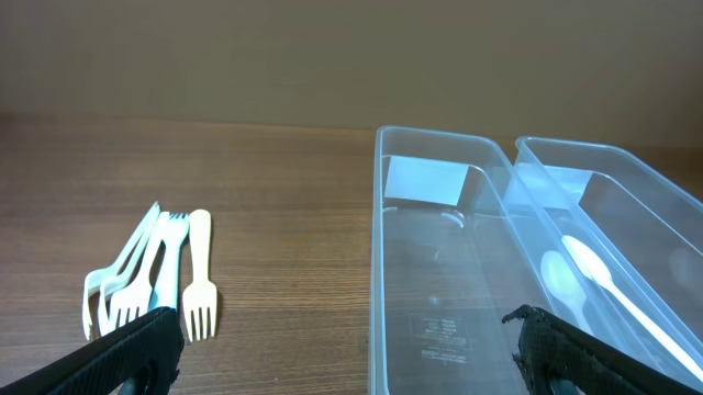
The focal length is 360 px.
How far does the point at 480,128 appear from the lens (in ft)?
2.112

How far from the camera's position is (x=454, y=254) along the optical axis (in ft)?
1.227

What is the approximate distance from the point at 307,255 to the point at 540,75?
0.505 metres

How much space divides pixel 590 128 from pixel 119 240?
2.494ft

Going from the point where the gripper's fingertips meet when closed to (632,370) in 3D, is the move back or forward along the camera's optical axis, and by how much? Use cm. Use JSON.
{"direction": "back", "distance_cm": 3.4}

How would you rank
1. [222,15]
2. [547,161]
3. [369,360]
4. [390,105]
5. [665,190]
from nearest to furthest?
[369,360] → [665,190] → [547,161] → [222,15] → [390,105]

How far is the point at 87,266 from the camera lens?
312mm

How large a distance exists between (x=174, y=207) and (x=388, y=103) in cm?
37.3

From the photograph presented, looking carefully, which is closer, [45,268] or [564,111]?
[45,268]

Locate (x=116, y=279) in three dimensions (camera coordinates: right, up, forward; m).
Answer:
(-0.190, -0.065, 0.286)

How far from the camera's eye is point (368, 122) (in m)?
0.618

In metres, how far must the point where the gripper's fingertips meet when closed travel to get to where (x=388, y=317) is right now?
0.217

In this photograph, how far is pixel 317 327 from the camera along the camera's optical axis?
284 millimetres

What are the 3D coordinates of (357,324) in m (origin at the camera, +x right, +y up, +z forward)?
(0.005, -0.103, 0.291)

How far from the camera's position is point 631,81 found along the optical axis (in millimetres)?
609

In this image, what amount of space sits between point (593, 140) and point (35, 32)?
93.2cm

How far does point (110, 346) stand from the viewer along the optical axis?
70mm

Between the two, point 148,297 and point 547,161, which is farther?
point 547,161

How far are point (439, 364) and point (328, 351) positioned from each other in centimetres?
8.4

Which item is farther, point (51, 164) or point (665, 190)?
point (51, 164)

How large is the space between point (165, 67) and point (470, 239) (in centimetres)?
50.2

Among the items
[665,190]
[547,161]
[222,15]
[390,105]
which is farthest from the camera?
[390,105]

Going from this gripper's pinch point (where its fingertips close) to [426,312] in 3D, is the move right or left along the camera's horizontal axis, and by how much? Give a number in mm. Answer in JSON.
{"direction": "right", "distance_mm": 65}

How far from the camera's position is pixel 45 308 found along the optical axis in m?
0.273

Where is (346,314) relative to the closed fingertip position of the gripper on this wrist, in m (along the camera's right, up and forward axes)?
(-0.004, -0.063, 0.202)

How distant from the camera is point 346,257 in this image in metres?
0.354

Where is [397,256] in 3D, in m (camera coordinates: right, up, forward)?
(0.046, -0.058, 0.362)
